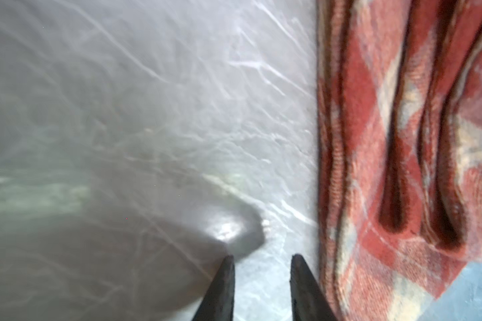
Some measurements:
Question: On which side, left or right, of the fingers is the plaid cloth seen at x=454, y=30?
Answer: Right

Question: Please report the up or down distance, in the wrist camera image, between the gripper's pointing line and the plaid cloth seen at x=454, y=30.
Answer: Up: 84mm

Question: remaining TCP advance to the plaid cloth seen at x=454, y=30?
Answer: Roughly 51mm

